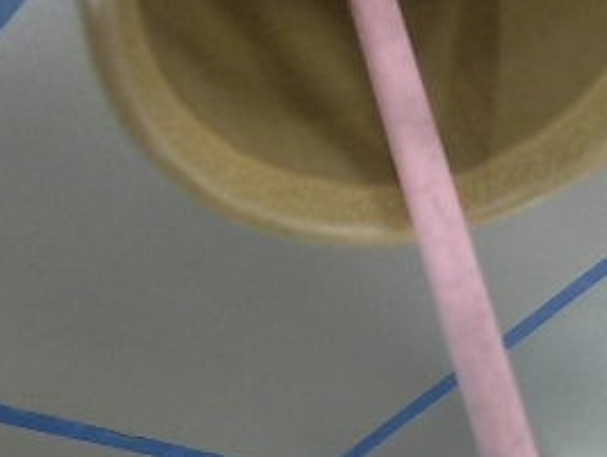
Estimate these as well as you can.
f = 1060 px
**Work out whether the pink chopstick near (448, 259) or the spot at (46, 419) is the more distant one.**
the spot at (46, 419)

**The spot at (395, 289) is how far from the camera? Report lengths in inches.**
15 in

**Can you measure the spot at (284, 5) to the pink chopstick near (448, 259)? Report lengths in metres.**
0.06 m

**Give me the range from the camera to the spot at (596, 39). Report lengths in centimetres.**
15 cm

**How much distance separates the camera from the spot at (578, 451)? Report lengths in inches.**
21 in

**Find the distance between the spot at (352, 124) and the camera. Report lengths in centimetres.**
16 cm

